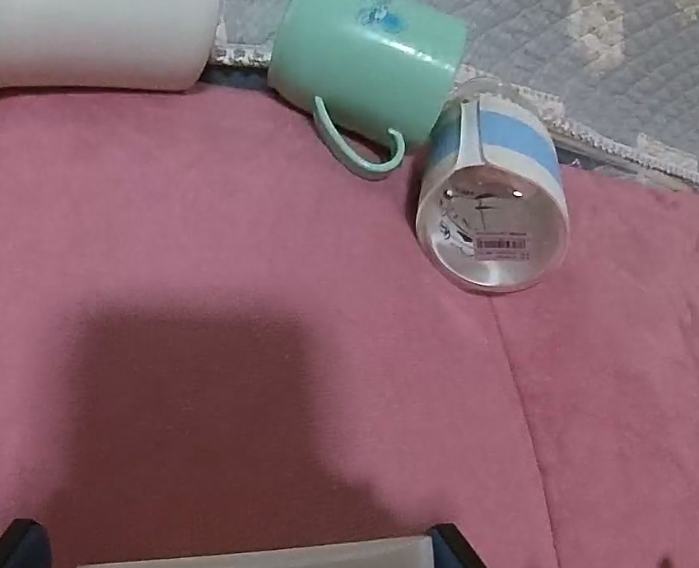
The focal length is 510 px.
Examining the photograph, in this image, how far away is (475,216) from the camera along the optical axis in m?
0.252

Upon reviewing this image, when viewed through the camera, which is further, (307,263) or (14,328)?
(307,263)

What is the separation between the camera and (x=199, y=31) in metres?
0.215

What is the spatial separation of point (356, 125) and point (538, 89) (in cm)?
24.3

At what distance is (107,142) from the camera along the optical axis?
20.4 centimetres

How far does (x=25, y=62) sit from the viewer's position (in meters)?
0.178

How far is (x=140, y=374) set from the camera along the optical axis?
0.494 feet

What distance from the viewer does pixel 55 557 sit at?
10.6 centimetres

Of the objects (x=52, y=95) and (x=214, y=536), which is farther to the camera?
(x=52, y=95)

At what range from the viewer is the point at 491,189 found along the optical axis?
9.43 inches

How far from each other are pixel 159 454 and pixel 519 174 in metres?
0.198

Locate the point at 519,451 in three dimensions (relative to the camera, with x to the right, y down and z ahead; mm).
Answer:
(85, 76, 228)

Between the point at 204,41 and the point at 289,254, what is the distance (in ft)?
0.379

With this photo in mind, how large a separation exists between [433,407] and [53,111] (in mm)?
218

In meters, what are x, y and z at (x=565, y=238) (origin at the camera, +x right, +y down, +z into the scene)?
(0.113, -0.028, 0.247)

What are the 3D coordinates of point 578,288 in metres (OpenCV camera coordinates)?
(0.148, -0.004, 0.303)

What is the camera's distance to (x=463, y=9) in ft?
1.203

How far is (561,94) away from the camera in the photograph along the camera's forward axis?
42.7cm

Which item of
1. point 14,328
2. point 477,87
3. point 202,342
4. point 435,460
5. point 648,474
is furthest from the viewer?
point 477,87

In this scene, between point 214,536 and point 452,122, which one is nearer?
point 214,536

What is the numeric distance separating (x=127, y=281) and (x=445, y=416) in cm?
14.1

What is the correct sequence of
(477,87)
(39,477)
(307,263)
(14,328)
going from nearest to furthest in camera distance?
1. (39,477)
2. (14,328)
3. (307,263)
4. (477,87)

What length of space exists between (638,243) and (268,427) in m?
0.356
